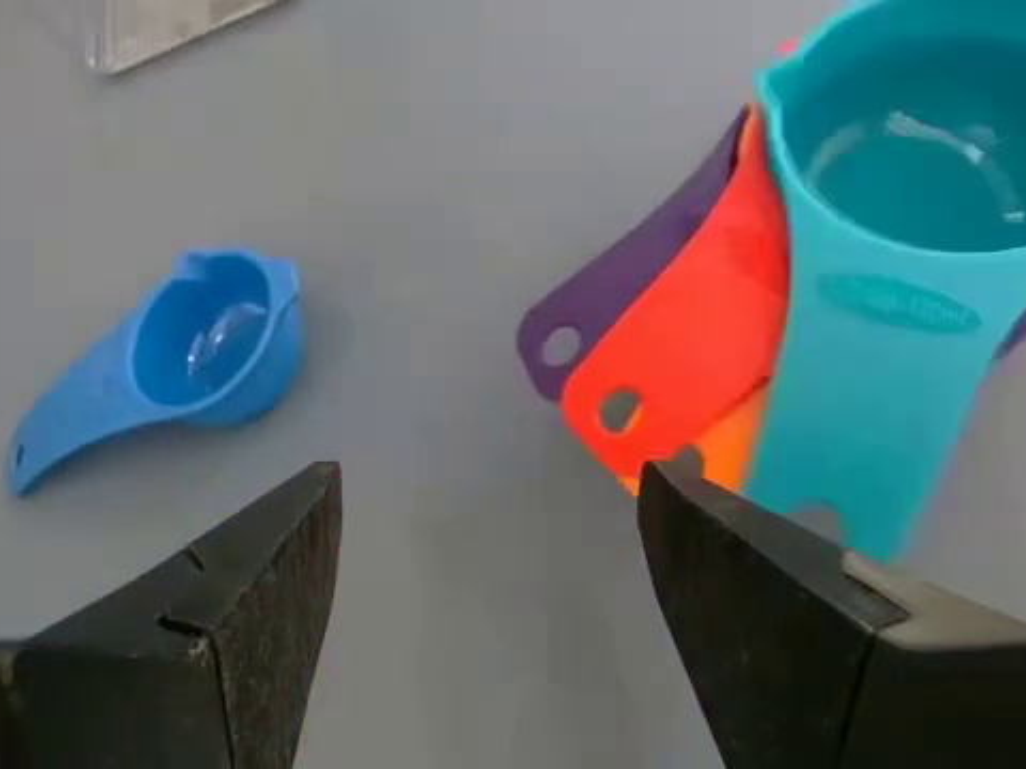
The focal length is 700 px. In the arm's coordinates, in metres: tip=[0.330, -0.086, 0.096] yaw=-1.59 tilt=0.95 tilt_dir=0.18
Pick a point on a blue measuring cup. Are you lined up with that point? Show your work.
Blue measuring cup: at (945, 103)
Going straight down, the gripper lands at: (570, 639)
Offset right in the image ≈ 0.108 m
Offset up in the image ≈ 0.106 m
Image right, in the arm's axes = (cos(yaw), sin(yaw)) = (cos(-1.59), sin(-1.59)) = (-0.019, -1.000)
Image up, in the arm's axes = (-sin(yaw), cos(yaw)) = (1.000, -0.019)
Move = offset right · image right + offset up · image up = 0.108 · (-0.019, -1.000) + 0.106 · (1.000, -0.019) = (0.104, -0.110) m
New position = tip + move = (0.330, -0.086) + (0.104, -0.110) = (0.434, -0.196) m
Length of the move = √(0.104² + (-0.110)²) = 0.151 m
Lined up (within 0.02 m)? 0.151 ≥ 0.02, so no
